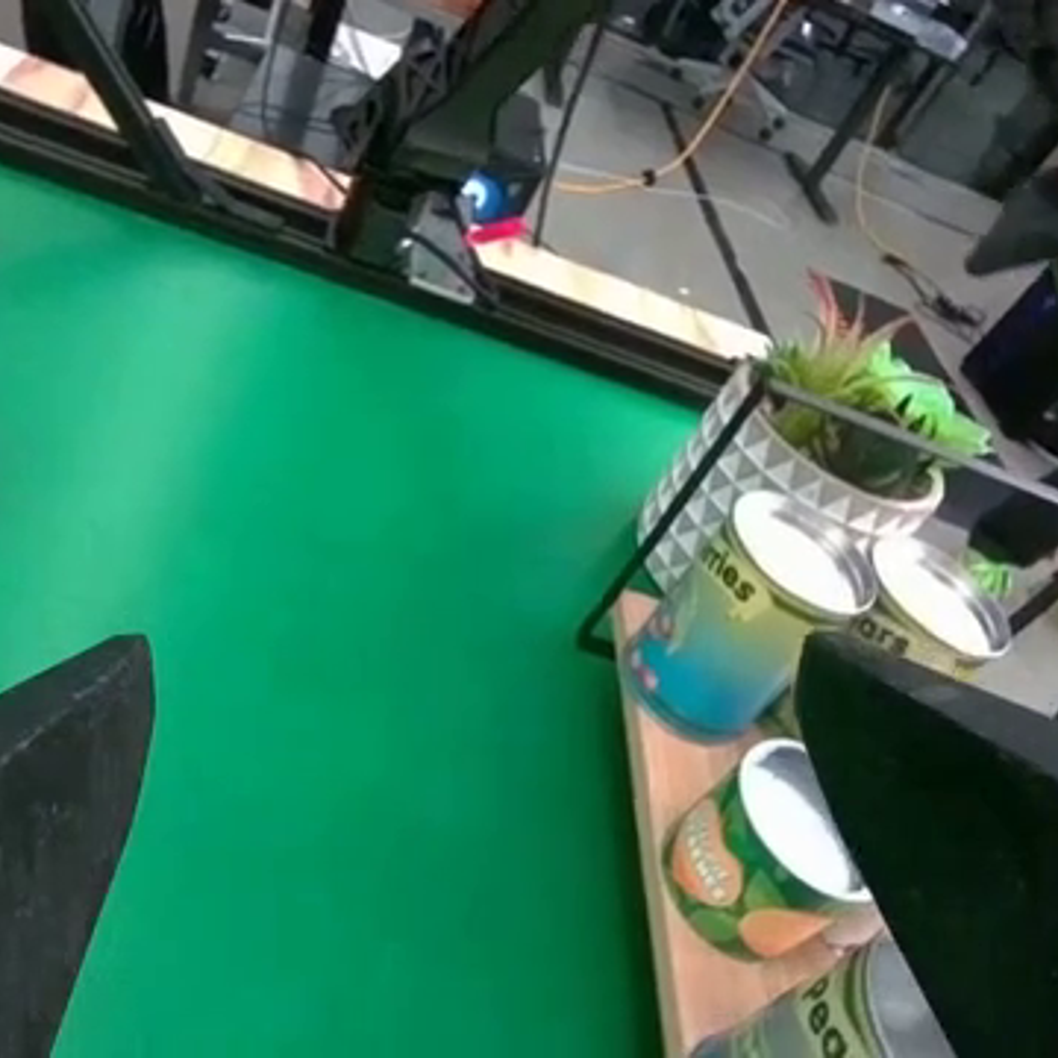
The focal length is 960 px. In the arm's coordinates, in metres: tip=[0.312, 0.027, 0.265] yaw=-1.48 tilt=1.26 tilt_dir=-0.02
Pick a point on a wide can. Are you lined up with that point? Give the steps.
Wide can: pixel (762, 880)
Spot straight below the gripper: below the image
Error right in the image: about 0.181 m
Error up in the image: about 0.111 m
Image right, in the arm's axes = (cos(yaw), sin(yaw)) = (cos(-1.48), sin(-1.48)) = (0.091, -0.996)
Image up, in the arm's axes = (-sin(yaw), cos(yaw)) = (0.996, 0.091)
Move = error right * image right + error up * image up = 0.181 * (0.091, -0.996) + 0.111 * (0.996, 0.091) = (0.127, -0.170) m
Goal = tip + move = (0.312, 0.027) + (0.127, -0.170) = (0.439, -0.143) m
Distance to move = sqrt(0.127^2 + (-0.170)^2) = 0.212 m
Lined up (within 0.02 m)? 0.212 >= 0.02, so no
